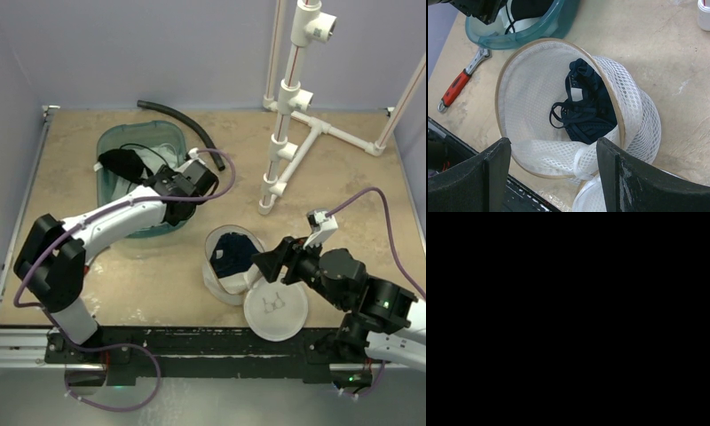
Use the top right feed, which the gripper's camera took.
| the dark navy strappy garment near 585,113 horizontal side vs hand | right |
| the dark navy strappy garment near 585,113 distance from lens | 32 cm |
